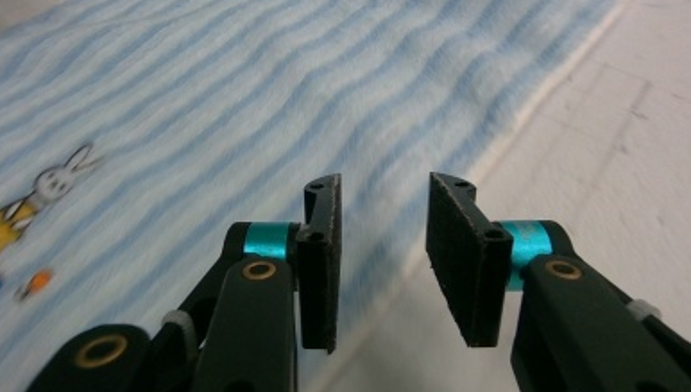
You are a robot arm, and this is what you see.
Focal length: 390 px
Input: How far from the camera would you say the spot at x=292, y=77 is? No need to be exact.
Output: Looks like 0.19 meters.
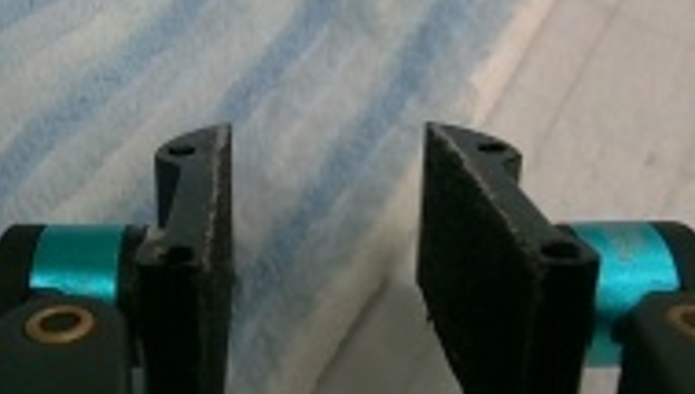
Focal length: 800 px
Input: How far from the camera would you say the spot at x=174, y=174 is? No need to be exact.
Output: Looks like 0.09 meters.
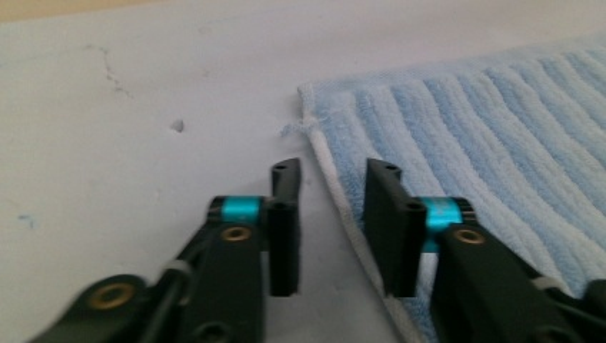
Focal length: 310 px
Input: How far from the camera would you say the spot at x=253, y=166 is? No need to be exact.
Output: Looks like 0.12 meters.
